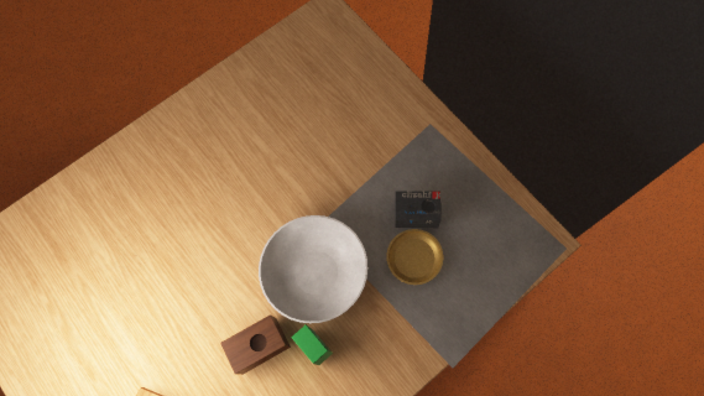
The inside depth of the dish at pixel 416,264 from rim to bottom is 0.013 m.
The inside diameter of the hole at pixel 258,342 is 0.027 m.
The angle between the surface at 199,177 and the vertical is 90°.
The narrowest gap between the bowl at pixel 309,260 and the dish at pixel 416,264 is 0.044 m.
